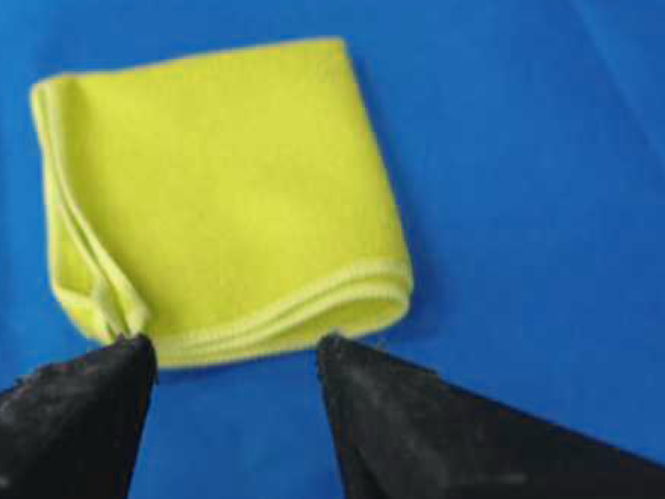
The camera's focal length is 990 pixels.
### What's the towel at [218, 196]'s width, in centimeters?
13.8 centimeters

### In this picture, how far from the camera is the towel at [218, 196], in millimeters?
398 millimeters

